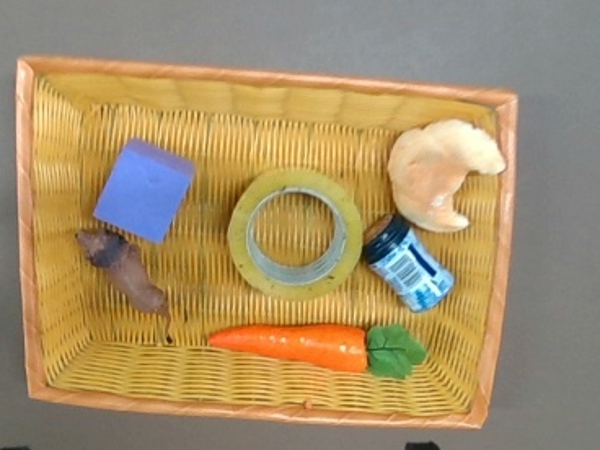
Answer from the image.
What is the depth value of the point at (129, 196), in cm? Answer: 48.8 cm
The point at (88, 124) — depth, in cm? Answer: 52.6 cm
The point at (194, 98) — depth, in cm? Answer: 50.7 cm
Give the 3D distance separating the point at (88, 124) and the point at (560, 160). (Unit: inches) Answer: 16.2 in
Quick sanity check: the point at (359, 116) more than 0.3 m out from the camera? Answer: yes
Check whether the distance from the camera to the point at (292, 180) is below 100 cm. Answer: yes
